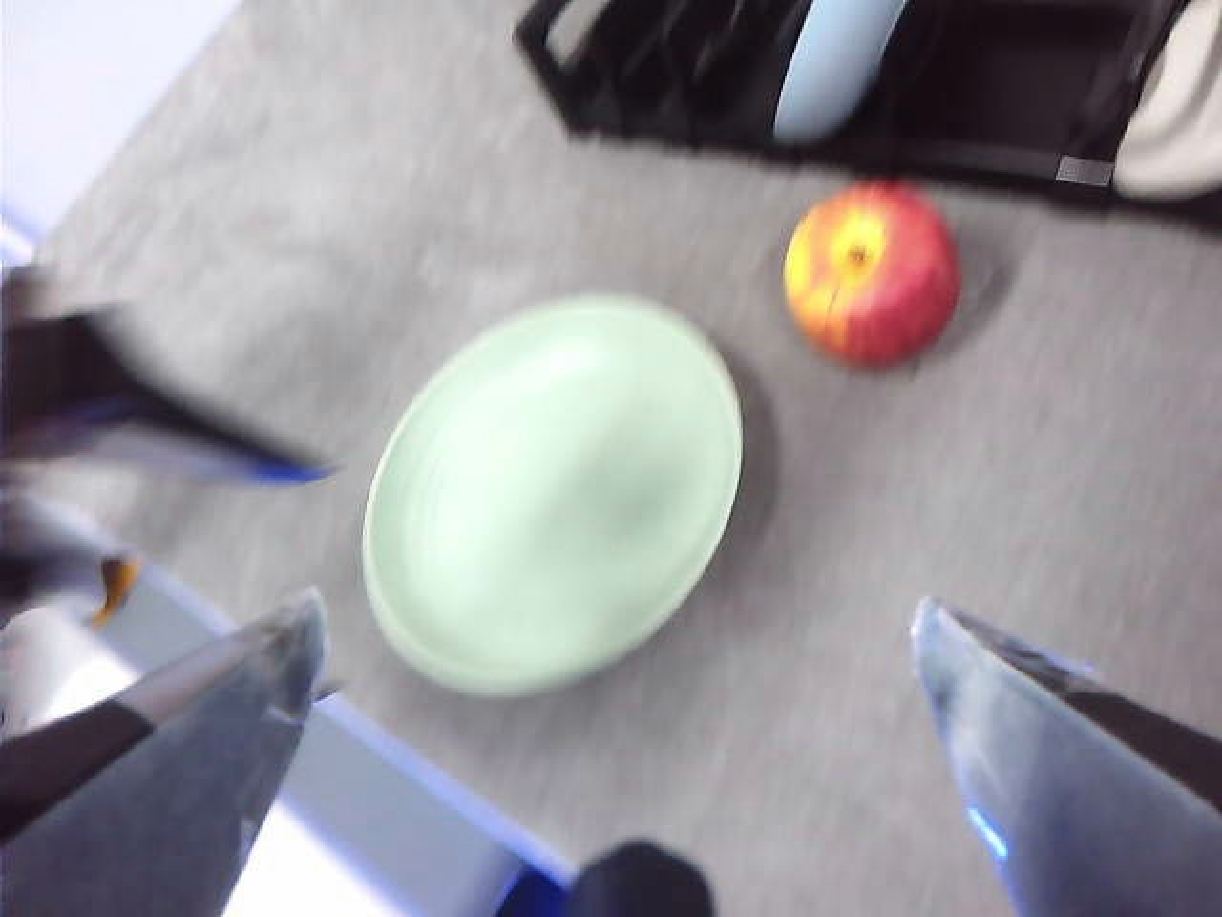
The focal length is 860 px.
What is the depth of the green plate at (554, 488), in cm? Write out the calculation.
Actual size ≈ 21.1 cm
Edges: (441, 681), (662, 312)
Apparent size = √((662 − 441)² + (681 − 312)²) = 430 px
Depth = focal length × actual size / apparent size = 860 × 21.1 / 430 = 42.2 cm
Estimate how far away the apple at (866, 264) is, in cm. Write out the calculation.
Actual size ≈ 7.5 cm
Edges: (833, 196), (911, 354)
Apparent size = √((911 − 833)² + (354 − 196)²) = 176 px
Depth = focal length × actual size / apparent size = 860 × 7.5 / 176 = 36.6 cm
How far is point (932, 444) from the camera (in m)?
0.370
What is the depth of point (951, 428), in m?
0.370
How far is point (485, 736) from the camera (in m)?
0.390
